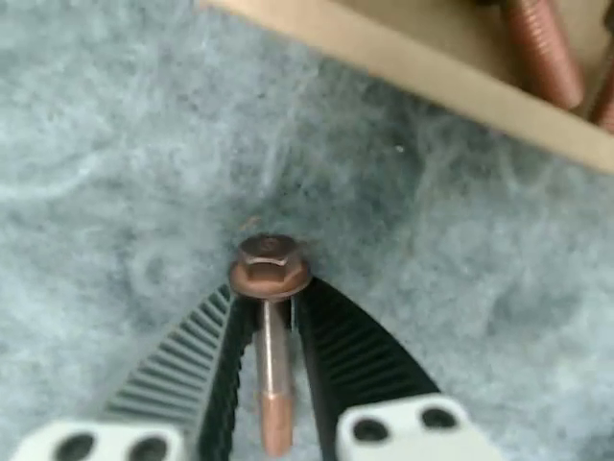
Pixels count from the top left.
Depth reading at the cardboard box near column 413, row 72? Reply in plain English. -> I'd estimate 0.071 meters.
Where along the depth axis is the copper-coloured bolt near column 271, row 274, counting from the camera? Reply in plain English. -> Close to 0.108 meters.
camera to the surface at column 482, row 325 distance pls
Reply in plain English. -> Roughly 0.132 meters from the viewpoint.
Okay, the surface at column 56, row 380 versus the surface at column 339, row 318: which one's closer to the camera? Reply in plain English. -> The surface at column 339, row 318 is closest.
Guess how far the surface at column 444, row 239 is from the lens. Reply in plain English. -> Roughly 0.123 meters from the viewpoint.
What depth would a depth sensor at the camera report for the surface at column 588, row 255? Reply in plain English. -> Roughly 0.126 meters from the viewpoint.
I'm checking: the surface at column 517, row 220 further than 0.06 meters from the camera? Answer yes or no. -> Yes
